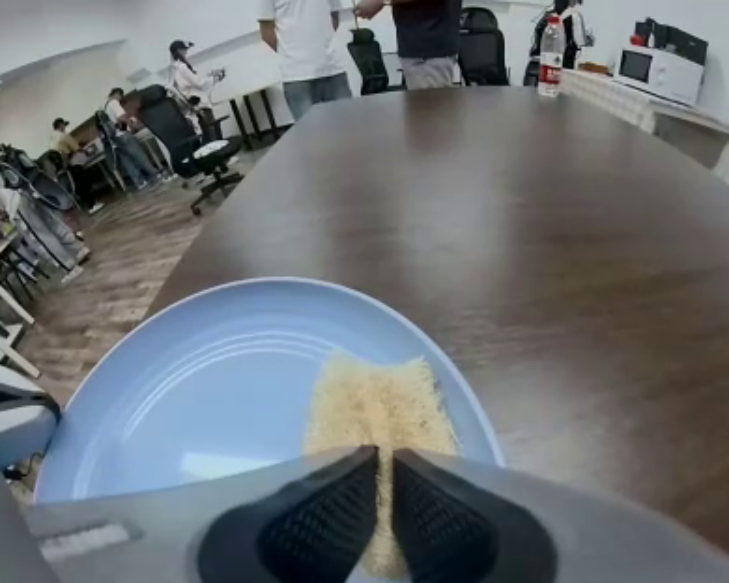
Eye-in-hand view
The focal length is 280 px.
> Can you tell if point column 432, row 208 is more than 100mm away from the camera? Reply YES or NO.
YES
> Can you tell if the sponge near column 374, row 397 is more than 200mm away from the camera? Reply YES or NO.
NO
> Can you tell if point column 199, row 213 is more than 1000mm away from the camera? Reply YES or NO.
YES
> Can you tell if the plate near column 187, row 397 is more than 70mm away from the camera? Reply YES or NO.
YES
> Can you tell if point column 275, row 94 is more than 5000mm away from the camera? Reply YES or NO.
NO
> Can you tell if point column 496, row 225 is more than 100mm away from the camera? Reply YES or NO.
YES
